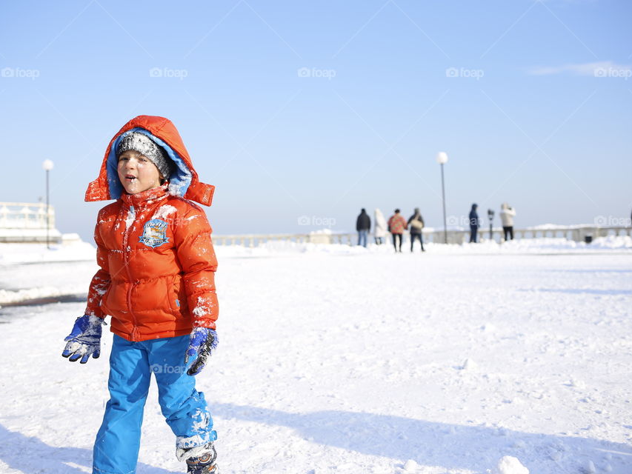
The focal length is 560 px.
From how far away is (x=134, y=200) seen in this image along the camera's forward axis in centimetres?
240

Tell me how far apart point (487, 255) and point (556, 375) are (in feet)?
52.0

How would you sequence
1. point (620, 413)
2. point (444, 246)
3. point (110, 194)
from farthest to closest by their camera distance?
point (444, 246) > point (620, 413) > point (110, 194)

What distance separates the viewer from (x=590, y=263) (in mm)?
14502

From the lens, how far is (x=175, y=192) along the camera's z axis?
2487 mm

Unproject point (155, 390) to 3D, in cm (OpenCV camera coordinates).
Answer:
(-111, 106, 382)

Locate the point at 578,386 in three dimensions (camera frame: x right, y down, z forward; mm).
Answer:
(1716, 978, 3683)

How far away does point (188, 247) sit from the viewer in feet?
7.56

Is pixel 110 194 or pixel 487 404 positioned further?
pixel 487 404

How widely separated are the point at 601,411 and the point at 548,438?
598 millimetres

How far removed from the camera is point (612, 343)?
491cm

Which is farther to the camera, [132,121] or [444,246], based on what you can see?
[444,246]

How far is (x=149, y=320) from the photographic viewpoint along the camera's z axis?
2290 millimetres

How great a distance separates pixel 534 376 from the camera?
393 cm

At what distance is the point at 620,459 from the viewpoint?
8.49 ft

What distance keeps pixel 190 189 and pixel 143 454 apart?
1336 millimetres

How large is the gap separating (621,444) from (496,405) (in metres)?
0.73

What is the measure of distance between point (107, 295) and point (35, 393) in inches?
70.5

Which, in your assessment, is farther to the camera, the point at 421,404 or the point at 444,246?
the point at 444,246

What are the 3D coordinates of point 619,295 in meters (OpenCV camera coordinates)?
(4.33, 0.83, 8.06)

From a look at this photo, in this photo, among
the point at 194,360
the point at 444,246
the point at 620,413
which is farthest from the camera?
the point at 444,246

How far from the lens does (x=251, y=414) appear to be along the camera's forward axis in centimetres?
327

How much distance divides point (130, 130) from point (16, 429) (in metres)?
1.86
